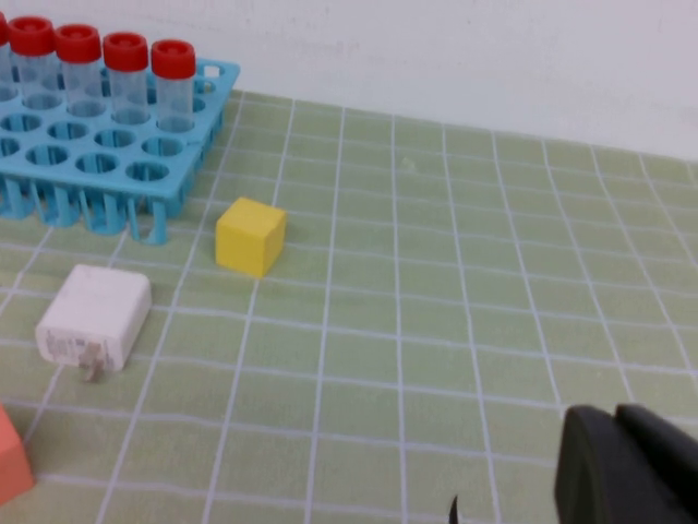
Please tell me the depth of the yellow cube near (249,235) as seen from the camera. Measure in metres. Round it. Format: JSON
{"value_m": 0.43}

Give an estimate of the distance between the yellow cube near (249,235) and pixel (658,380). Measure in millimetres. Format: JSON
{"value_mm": 279}

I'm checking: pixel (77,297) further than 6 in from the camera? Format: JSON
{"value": true}

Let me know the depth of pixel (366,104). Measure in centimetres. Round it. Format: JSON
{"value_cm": 64}

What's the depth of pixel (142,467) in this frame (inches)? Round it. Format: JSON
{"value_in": 13}

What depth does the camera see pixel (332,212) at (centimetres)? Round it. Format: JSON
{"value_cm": 52}

